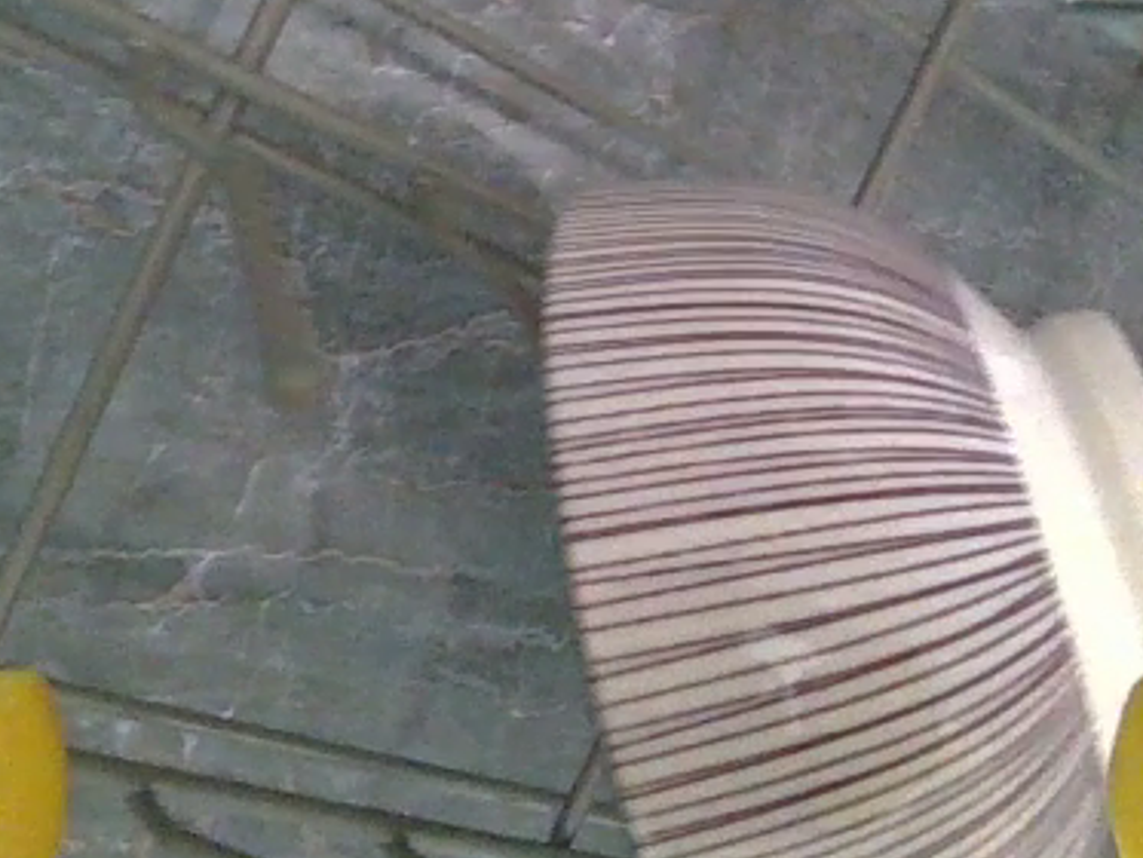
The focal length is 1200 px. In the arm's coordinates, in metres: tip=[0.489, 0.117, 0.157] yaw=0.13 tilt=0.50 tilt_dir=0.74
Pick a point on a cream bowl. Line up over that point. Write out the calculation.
Cream bowl: pixel (1129, 476)
Going straight down, the gripper lands at: (281, 355)
Gap right in the image ≈ 0.070 m
Gap up in the image ≈ 0.007 m (measured parallel to the ground, though from here the point appears below the landing spot)
Image right, in the arm's axes = (cos(yaw), sin(yaw)) = (cos(0.13), sin(0.13)) = (0.992, 0.130)
Image up, in the arm's axes = (-sin(yaw), cos(yaw)) = (-0.130, 0.992)
Move = gap right × image right + gap up × image up = 0.070 × (0.992, 0.130) + 0.007 × (-0.130, 0.992) = (0.069, 0.016) m
New position = tip + move = (0.489, 0.117) + (0.069, 0.016) = (0.558, 0.133) m
Distance to move = √(0.069² + 0.016²) = 0.071 m
Lined up to begin with (within 0.02 m)? 0.071 ≥ 0.02, so no
